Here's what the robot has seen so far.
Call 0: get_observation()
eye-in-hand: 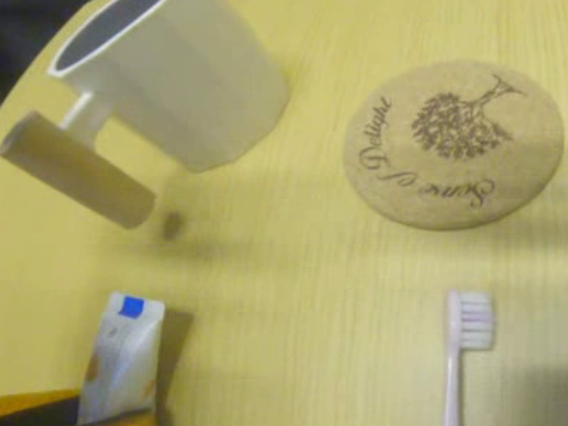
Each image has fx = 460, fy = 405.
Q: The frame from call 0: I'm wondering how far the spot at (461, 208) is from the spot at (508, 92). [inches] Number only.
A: 2.7
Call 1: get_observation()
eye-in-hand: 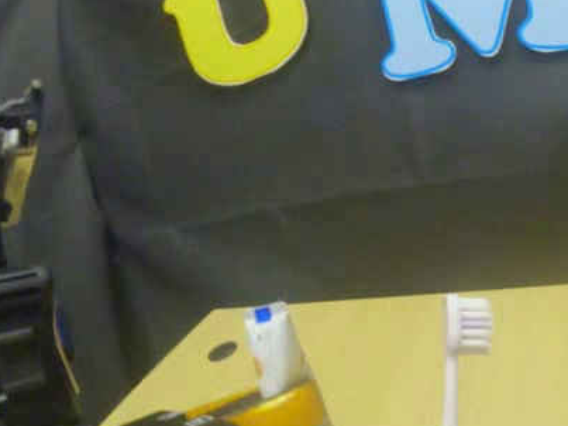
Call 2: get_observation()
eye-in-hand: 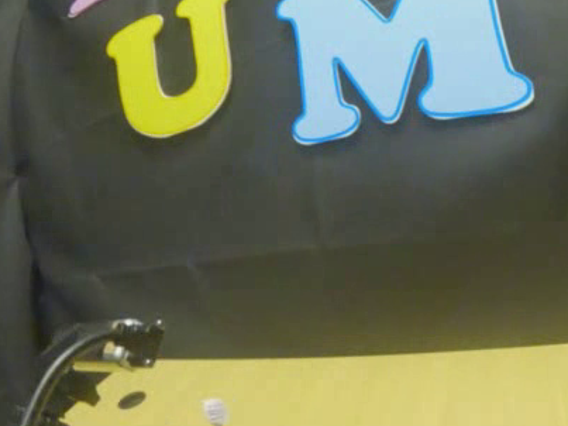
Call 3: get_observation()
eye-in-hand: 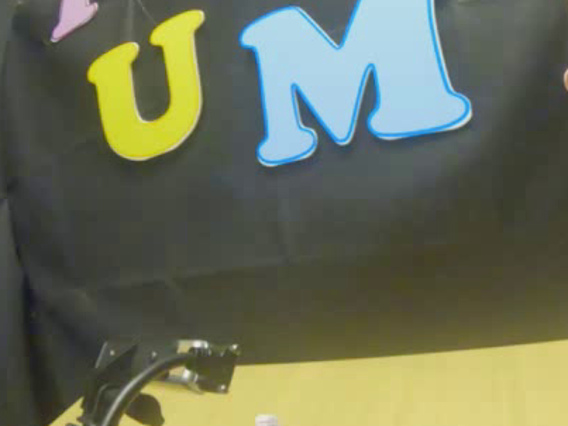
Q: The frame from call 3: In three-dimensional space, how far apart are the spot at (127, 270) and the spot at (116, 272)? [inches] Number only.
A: 1.5
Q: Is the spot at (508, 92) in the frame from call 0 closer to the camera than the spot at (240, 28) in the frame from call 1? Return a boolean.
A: true
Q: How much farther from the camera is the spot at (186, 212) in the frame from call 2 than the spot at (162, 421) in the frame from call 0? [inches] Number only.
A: 26.8
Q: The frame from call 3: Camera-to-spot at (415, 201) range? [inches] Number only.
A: 25.4
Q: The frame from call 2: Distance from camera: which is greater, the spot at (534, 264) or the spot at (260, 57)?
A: spot at (260, 57)
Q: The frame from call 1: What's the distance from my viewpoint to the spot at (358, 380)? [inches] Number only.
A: 19.4
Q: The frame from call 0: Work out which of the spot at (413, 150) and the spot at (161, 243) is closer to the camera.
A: spot at (413, 150)
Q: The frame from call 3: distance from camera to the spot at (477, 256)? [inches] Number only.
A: 24.0
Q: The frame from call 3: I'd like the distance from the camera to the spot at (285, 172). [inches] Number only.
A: 30.5
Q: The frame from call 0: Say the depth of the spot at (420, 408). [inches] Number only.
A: 5.2
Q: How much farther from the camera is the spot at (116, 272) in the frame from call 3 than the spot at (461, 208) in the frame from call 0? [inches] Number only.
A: 32.4
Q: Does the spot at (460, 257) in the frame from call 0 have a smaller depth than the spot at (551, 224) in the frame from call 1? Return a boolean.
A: true
